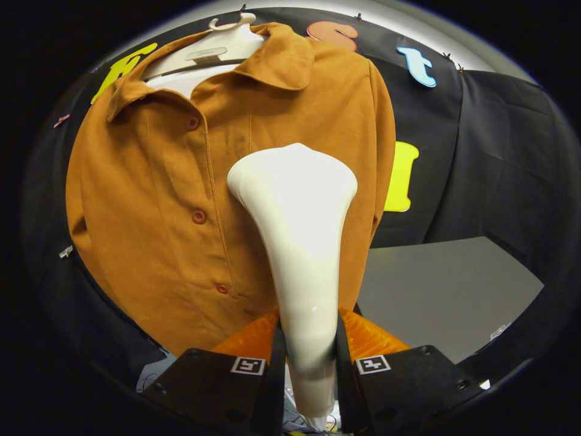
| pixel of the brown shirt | [161, 200] |
